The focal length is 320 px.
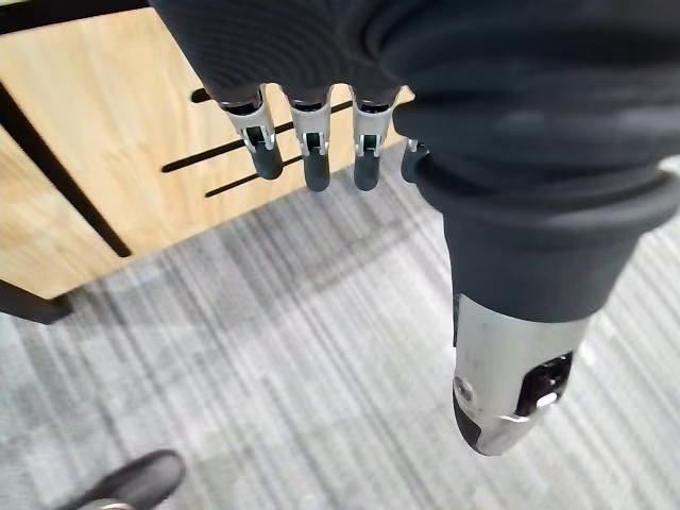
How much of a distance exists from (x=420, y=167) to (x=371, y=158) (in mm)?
98

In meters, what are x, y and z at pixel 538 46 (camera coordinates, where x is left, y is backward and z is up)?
(-0.022, -0.038, 0.026)

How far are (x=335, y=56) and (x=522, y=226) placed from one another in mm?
50

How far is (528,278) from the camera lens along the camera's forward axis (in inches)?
2.37

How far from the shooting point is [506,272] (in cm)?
6.2

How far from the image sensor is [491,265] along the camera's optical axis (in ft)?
0.21

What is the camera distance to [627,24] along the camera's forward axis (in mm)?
34

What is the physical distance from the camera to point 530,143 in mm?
44

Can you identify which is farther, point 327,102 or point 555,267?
point 327,102

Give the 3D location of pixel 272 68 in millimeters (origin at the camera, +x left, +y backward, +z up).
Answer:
(17, -73, 44)

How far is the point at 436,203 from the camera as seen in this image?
6.5 centimetres

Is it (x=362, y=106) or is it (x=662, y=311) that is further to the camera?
(x=662, y=311)

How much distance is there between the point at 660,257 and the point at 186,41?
1182 mm

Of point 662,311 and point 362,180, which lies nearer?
point 362,180

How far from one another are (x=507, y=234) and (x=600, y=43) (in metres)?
0.03

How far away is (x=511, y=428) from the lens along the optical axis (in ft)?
0.30

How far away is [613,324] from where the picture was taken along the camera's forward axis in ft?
2.34
